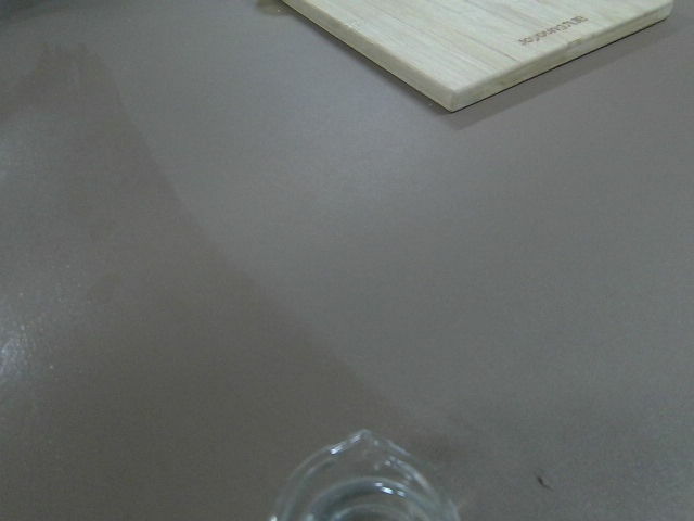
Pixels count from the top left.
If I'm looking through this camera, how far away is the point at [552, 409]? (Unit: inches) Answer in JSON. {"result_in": 8.2}
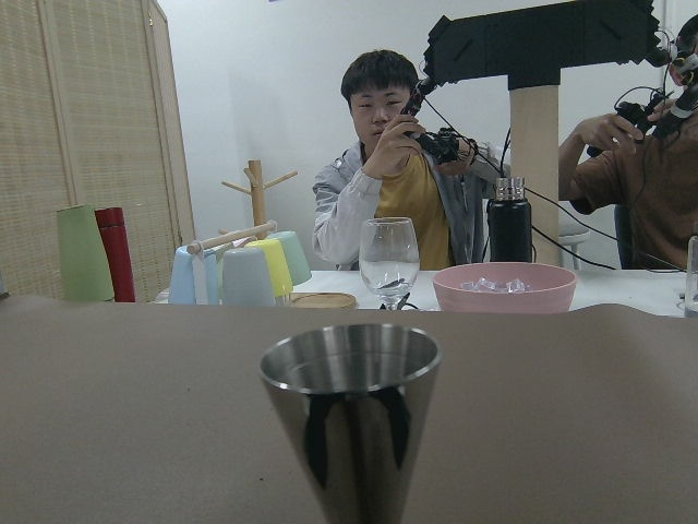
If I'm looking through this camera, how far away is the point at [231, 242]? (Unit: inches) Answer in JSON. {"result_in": 31.1}
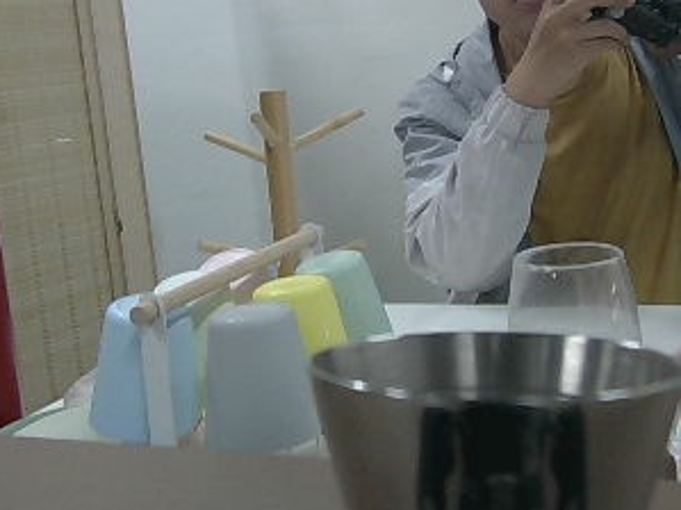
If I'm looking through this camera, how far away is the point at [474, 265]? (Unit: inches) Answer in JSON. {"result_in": 47.7}
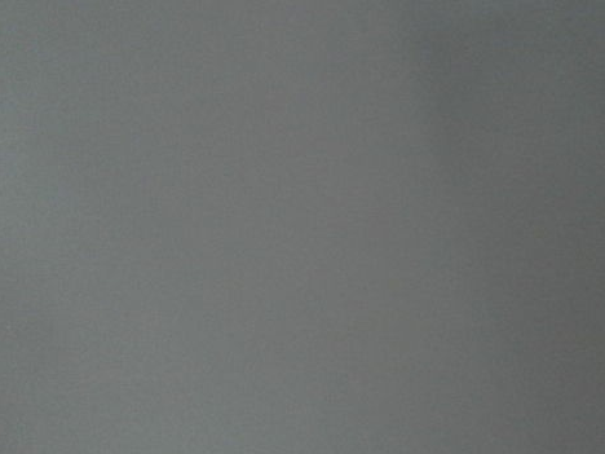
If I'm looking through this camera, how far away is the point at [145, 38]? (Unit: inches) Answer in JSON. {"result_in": 14.3}
